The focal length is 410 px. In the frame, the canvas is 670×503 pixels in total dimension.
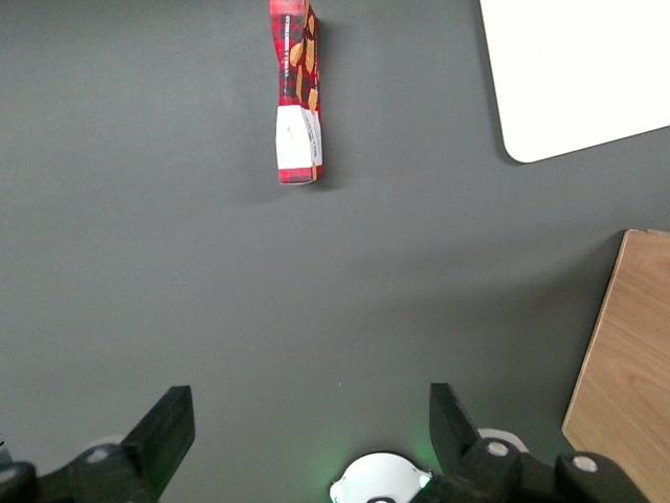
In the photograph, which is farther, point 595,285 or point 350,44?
point 595,285

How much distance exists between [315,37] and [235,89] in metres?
0.13

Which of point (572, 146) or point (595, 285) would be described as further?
point (595, 285)

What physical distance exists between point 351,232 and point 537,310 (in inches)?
12.43

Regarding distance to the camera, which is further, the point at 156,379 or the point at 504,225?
the point at 156,379

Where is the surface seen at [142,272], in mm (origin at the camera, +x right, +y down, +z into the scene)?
(-307, 25, 637)

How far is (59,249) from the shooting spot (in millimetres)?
633

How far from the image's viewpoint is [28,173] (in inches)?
23.77

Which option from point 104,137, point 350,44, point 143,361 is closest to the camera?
point 350,44

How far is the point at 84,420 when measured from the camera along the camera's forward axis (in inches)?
28.01

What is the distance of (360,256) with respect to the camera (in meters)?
0.62

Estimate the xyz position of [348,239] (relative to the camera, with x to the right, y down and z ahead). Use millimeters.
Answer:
(15, -26, 611)

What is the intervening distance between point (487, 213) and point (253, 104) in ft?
1.21

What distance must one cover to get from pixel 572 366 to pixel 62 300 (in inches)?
32.76

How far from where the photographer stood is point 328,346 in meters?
0.66

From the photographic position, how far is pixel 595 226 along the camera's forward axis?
1.948ft

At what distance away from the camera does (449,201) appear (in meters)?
0.59

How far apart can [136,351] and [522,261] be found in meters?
0.64

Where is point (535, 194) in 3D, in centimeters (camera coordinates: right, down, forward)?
(28.6, -9.1, 58.5)

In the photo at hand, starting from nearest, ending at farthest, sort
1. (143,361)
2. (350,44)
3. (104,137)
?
(350,44) < (104,137) < (143,361)

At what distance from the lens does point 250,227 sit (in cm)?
61.2

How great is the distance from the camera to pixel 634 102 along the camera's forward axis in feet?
1.80

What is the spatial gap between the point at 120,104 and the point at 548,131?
1.978 feet
